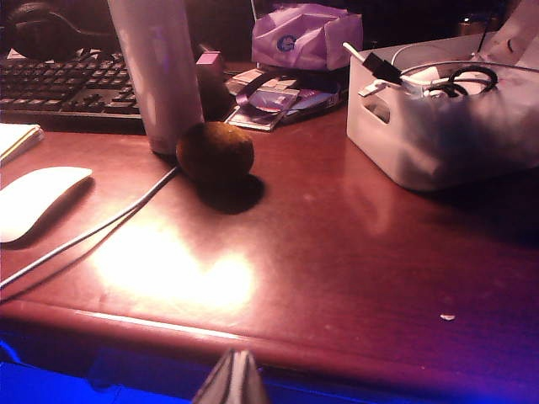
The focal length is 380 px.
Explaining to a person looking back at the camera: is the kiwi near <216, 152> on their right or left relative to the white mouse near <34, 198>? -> left
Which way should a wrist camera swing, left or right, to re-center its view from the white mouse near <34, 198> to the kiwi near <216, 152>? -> right
